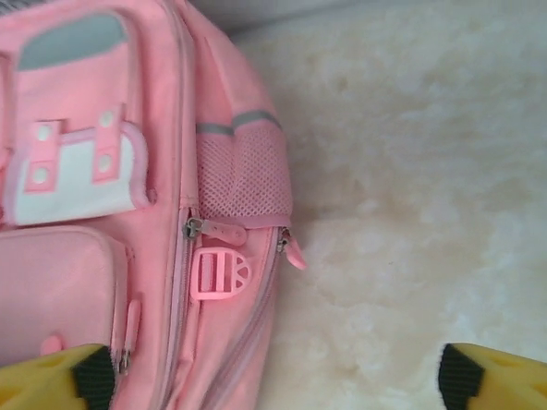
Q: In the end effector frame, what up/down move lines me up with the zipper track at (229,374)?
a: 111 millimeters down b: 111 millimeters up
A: a
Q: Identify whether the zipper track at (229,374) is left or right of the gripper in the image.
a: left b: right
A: a
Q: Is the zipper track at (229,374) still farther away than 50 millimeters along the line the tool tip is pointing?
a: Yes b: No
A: a
